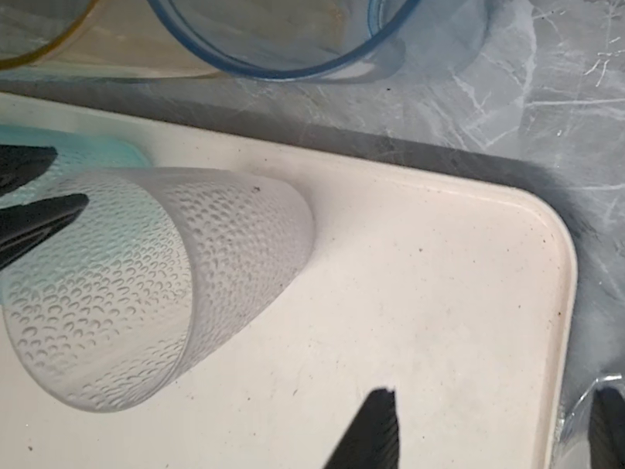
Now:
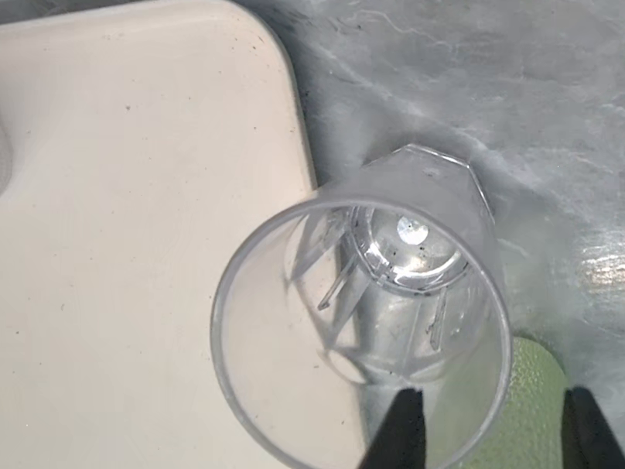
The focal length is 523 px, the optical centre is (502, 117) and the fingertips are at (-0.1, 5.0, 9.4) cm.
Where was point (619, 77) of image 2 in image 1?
out of view
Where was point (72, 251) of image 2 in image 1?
[325, 348]
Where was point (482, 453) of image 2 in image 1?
out of view
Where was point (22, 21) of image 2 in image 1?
[369, 158]
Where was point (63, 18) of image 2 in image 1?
[402, 168]
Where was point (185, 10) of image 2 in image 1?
[501, 194]
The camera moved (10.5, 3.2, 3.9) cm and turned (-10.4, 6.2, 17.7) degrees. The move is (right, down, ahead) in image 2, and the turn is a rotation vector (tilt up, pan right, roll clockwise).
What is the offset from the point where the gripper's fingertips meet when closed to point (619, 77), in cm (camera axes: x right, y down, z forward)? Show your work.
In image 1: out of view, so can't triangulate
Estimated depth: about 21.8 cm
Right of the camera = (x - centre x) * depth / focal length = (619 - 502) * 21.8 / 523 = 4.9 cm
Down from the camera = (y - centre y) * depth / focal length = (77 - 117) * 21.8 / 523 = -1.7 cm
From the fingertips = (right, down, depth) - fingertips = (4.9, -1.7, 21.8) - (-0.1, 5.0, 9.4) = (5.0, -6.7, 12.4) cm
Between the fingers? no
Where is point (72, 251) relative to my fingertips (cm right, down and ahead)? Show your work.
In image 1: (325, 348)
Lens distortion: small
Corrected for the turn = (325, 348) rotated by (10.4, -6.2, -17.7) degrees = (338, 298)
Shift in x = 338 - 72 = 266 px
Pixels from centre = 338 - 502 = -164 px
Depth = (focal length * move right - pixels from centre * move ahead) / shift = (523 * 10.5 - (-164) * 3.9) / 266 = (5491.5 - (-639.6)) / 266 = 6131.1 / 266 = 23.0 cm
Right of the camera: about -19.0 cm
Down from the camera: about 5.5 cm
From the fingertips = (right, down, depth) - fingertips = (-19.0, 5.5, 23.0) - (-0.1, 5.0, 9.4) = (-18.9, 0.5, 13.6) cm
Between the fingers? no
